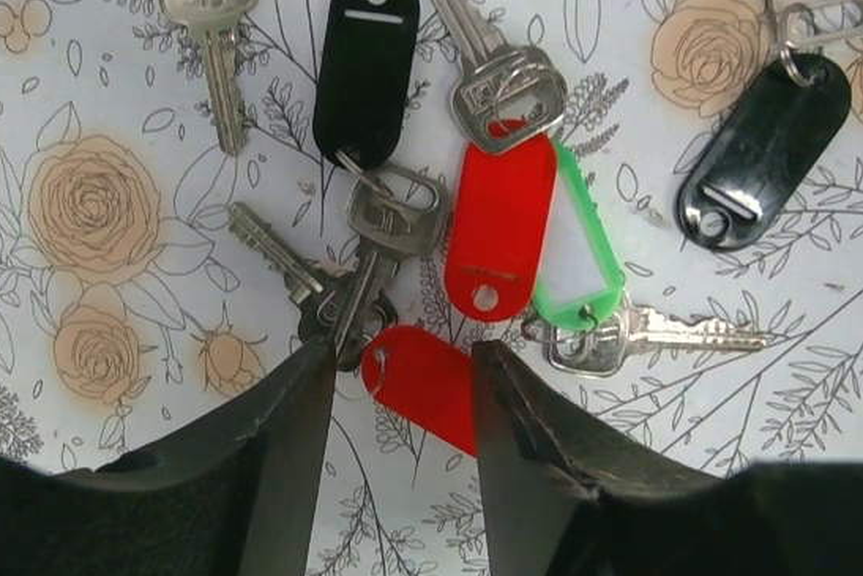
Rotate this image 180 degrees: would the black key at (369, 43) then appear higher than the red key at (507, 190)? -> No.
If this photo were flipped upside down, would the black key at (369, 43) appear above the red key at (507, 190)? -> No.
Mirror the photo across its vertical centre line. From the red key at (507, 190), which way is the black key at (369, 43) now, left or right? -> Right.
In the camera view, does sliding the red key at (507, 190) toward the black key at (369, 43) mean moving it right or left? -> Left.
